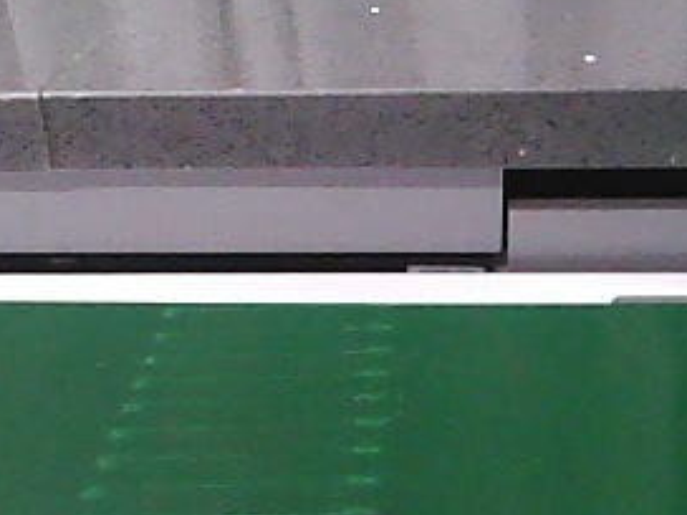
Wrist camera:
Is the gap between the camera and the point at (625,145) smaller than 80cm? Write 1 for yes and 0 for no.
1
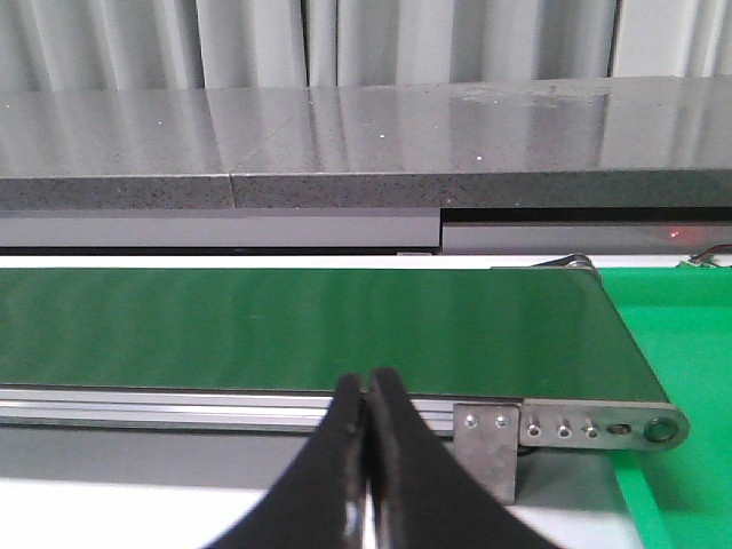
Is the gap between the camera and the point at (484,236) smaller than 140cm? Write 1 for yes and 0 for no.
1
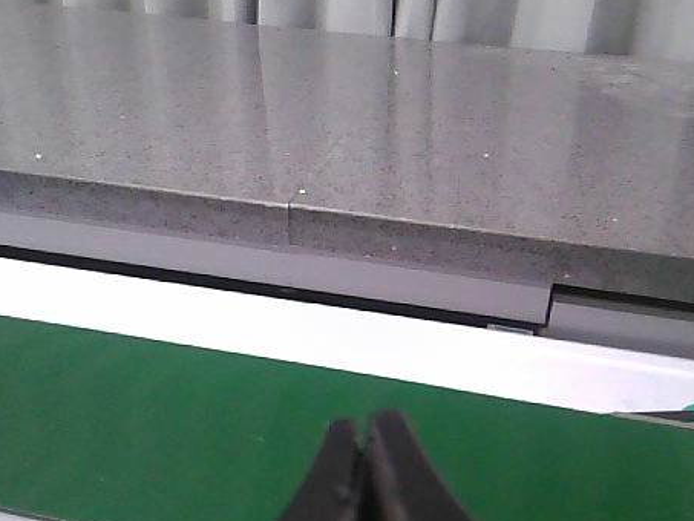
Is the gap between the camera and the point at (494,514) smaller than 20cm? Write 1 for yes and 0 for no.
0
